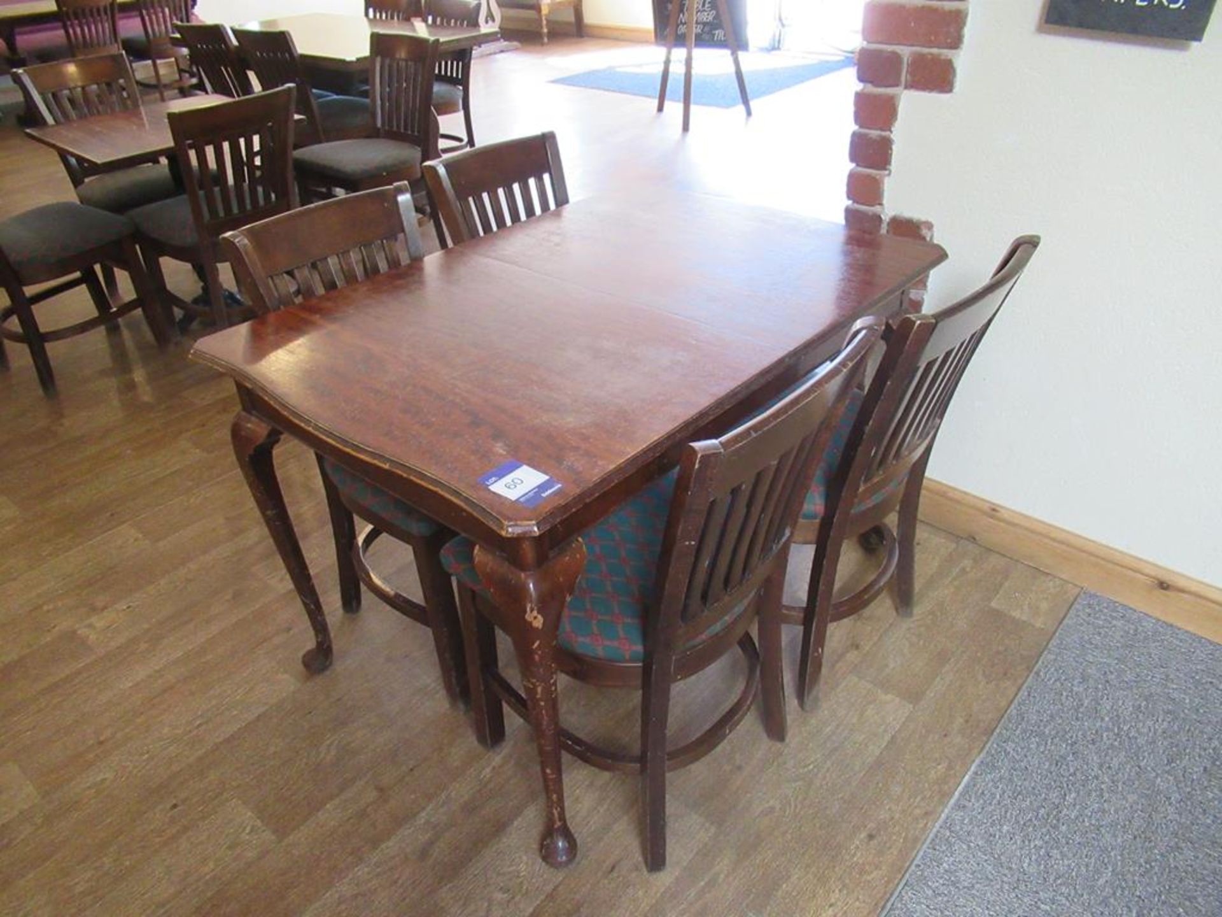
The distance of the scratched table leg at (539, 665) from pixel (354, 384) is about 0.58m.
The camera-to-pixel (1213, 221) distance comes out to 2.16m.
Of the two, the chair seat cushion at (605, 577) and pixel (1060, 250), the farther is pixel (1060, 250).
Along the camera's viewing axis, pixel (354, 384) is 1.90m out.
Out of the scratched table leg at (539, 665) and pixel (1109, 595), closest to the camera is the scratched table leg at (539, 665).
